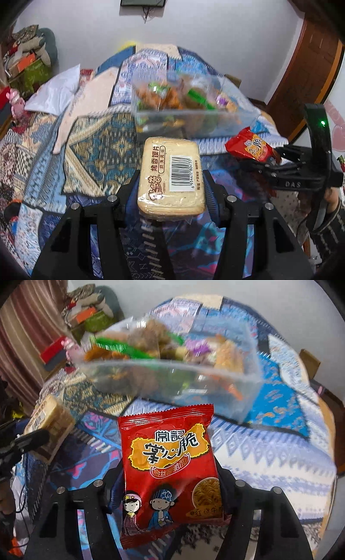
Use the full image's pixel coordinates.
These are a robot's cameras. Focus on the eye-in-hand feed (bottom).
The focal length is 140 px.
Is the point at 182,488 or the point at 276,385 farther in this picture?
the point at 276,385

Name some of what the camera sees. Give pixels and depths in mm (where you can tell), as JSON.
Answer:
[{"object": "beige packet", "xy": [48, 414]}, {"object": "red crispy-noodle packet", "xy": [168, 453], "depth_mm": 91}, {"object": "clear plastic bin", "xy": [172, 383]}]

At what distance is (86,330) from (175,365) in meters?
1.573

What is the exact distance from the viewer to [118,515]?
0.102 m

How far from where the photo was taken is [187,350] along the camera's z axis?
145mm

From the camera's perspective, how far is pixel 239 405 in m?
0.115

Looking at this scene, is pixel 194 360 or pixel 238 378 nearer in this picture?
pixel 238 378

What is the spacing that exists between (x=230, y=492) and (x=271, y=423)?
0.390 ft

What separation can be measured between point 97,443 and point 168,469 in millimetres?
115

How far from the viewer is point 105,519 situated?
1.82 inches

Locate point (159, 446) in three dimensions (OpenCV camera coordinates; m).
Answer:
(-0.009, 0.018, 0.094)

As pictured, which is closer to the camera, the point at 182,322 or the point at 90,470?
the point at 90,470

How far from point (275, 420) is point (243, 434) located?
54 millimetres

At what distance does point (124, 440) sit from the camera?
9.6 cm

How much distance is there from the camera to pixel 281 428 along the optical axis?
0.129 m

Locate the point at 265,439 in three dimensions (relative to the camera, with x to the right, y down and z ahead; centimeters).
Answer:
(10.7, 2.2, 12.9)

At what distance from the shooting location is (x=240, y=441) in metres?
0.135

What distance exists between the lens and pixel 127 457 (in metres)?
0.088
